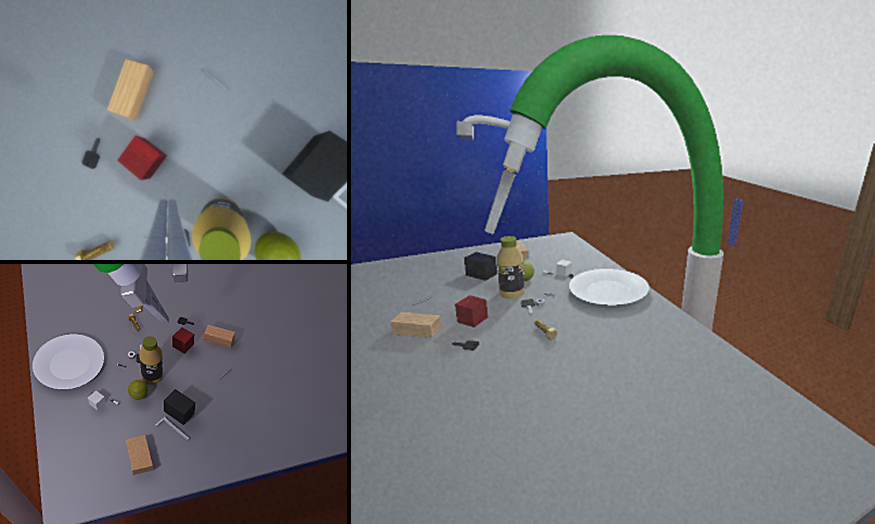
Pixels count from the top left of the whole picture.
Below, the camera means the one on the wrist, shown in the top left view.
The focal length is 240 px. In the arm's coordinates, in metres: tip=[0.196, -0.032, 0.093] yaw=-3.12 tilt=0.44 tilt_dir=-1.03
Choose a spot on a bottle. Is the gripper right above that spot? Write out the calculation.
Bottle: pixel (219, 238)
Where the gripper would land: (194, 188)
Error right in the image ≈ 0.033 m
Error up in the image ≈ -0.024 m
Image right, in the arm's axes = (cos(yaw), sin(yaw)) = (cos(-3.12), sin(-3.12)) = (-1.000, -0.022)
Image up, in the arm's axes = (-sin(yaw), cos(yaw)) = (0.022, -1.000)
Move = error right · image right + error up · image up = 0.033 · (-1.000, -0.022) + (-0.024) · (0.022, -1.000) = (-0.034, 0.023) m
Goal = tip + move = (0.196, -0.032) + (-0.034, 0.023) = (0.162, -0.009) m
Distance to move = √((-0.034)² + 0.023²) = 0.041 m
Lined up (within 0.02 m)? 0.041 ≥ 0.02, so no
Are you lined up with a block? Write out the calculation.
Block: pixel (142, 158)
Where the gripper would land: (194, 188)
Error right in the image ≈ -0.057 m
Error up in the image ≈ 0.037 m
Image right, in the arm's axes = (cos(yaw), sin(yaw)) = (cos(-3.12), sin(-3.12)) = (-1.000, -0.022)
Image up, in the arm's axes = (-sin(yaw), cos(yaw)) = (0.022, -1.000)
Move = error right · image right + error up · image up = -0.057 · (-1.000, -0.022) + 0.037 · (0.022, -1.000) = (0.058, -0.036) m
Goal = tip + move = (0.196, -0.032) + (0.058, -0.036) = (0.254, -0.068) m
Distance to move = √(0.058² + (-0.036)²) = 0.068 m
Lined up (within 0.02 m)? 0.068 ≥ 0.02, so no
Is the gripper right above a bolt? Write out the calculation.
Bolt: pixel (93, 253)
Where the gripper would land: (194, 188)
Error right in the image ≈ -0.129 m
Error up in the image ≈ -0.088 m
Image right, in the arm's axes = (cos(yaw), sin(yaw)) = (cos(-3.12), sin(-3.12)) = (-1.000, -0.022)
Image up, in the arm's axes = (-sin(yaw), cos(yaw)) = (0.022, -1.000)
Move = error right · image right + error up · image up = -0.129 · (-1.000, -0.022) + (-0.088) · (0.022, -1.000) = (0.127, 0.091) m
Goal = tip + move = (0.196, -0.032) + (0.127, 0.091) = (0.323, 0.059) m
Distance to move = √(0.127² + 0.091²) = 0.156 m
Lined up (within 0.02 m)? 0.156 ≥ 0.02, so no
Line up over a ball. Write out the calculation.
Ball: pixel (278, 254)
Where the gripper would land: (194, 188)
Error right in the image ≈ 0.088 m
Error up in the image ≈ -0.055 m
Image right, in the arm's axes = (cos(yaw), sin(yaw)) = (cos(-3.12), sin(-3.12)) = (-1.000, -0.022)
Image up, in the arm's axes = (-sin(yaw), cos(yaw)) = (0.022, -1.000)
Move = error right · image right + error up · image up = 0.088 · (-1.000, -0.022) + (-0.055) · (0.022, -1.000) = (-0.089, 0.053) m
Goal = tip + move = (0.196, -0.032) + (-0.089, 0.053) = (0.107, 0.021) m
Distance to move = √((-0.089)² + 0.053²) = 0.104 m
Lined up already (within 0.02 m)? 0.104 ≥ 0.02, so no
